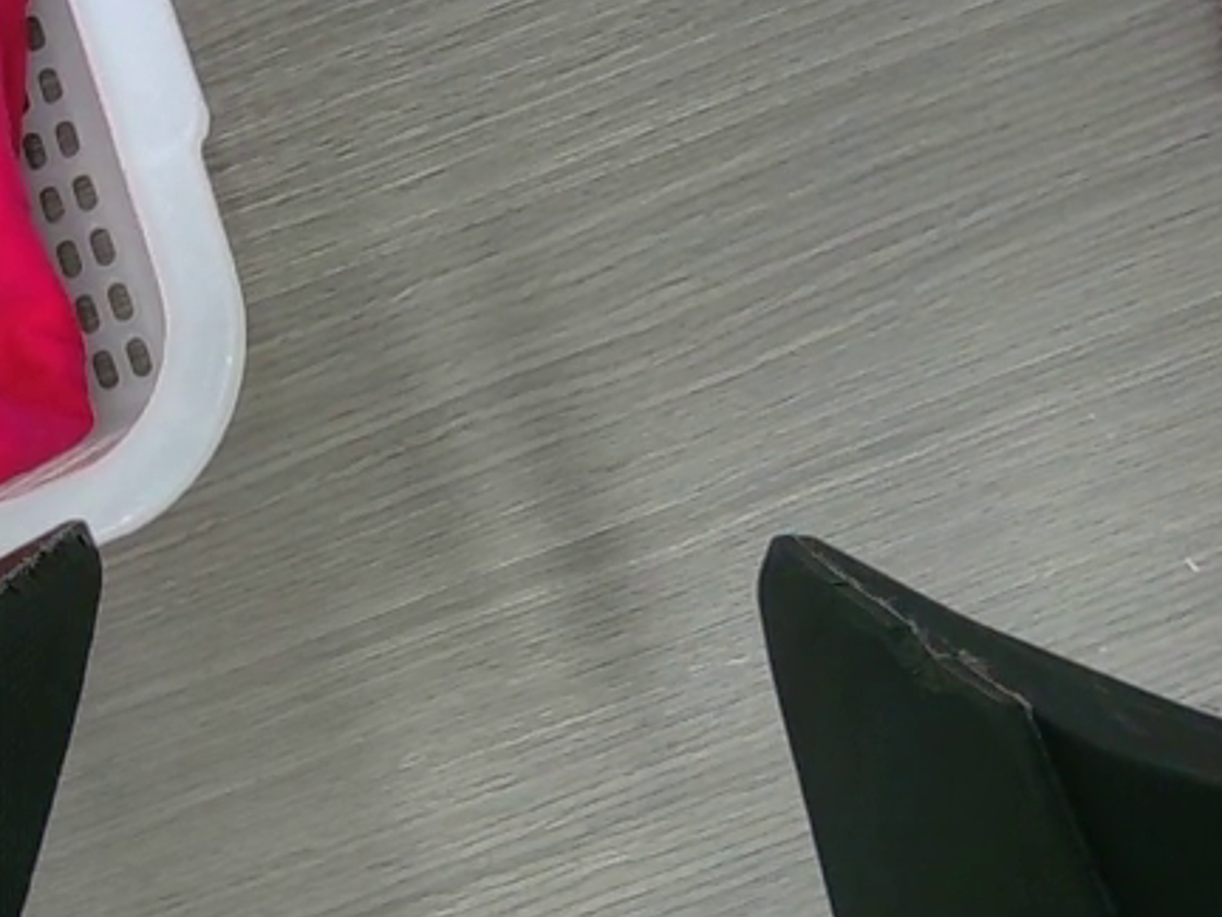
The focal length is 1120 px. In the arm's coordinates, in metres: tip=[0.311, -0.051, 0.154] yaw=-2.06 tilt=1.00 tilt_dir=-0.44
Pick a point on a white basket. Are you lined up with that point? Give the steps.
White basket: pixel (188, 309)
Spot straight below the gripper: (485, 554)
Offset right in the picture ≈ -0.046 m
Offset up in the picture ≈ 0.041 m
Picture right, in the arm's axes = (cos(yaw), sin(yaw)) = (cos(-2.06), sin(-2.06)) = (-0.470, -0.883)
Picture up, in the arm's axes = (-sin(yaw), cos(yaw)) = (0.883, -0.470)
Move = offset right × picture right + offset up × picture up = -0.046 × (-0.470, -0.883) + 0.041 × (0.883, -0.470) = (0.058, 0.021) m
Target = tip + move = (0.311, -0.051) + (0.058, 0.021) = (0.369, -0.030) m
Length of the move = √(0.058² + 0.021²) = 0.062 m
Lined up (within 0.02 m)? 0.062 ≥ 0.02, so no
